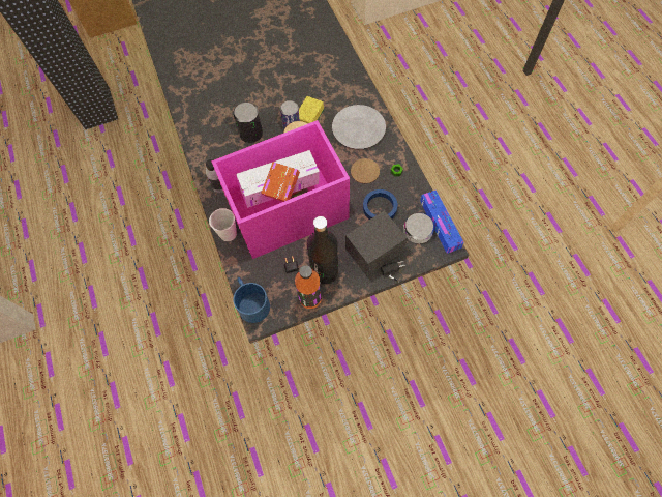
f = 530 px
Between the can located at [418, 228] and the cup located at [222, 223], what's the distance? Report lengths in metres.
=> 0.6 m
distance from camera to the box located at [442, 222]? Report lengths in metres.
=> 1.5 m
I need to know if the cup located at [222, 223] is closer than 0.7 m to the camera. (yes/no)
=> no
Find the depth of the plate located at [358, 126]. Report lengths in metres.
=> 1.7 m
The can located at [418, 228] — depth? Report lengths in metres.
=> 1.5 m
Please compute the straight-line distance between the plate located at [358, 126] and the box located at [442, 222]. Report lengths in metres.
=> 0.4 m
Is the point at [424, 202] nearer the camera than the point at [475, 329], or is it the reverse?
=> the point at [424, 202]
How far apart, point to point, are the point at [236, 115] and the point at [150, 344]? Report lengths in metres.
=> 1.2 m
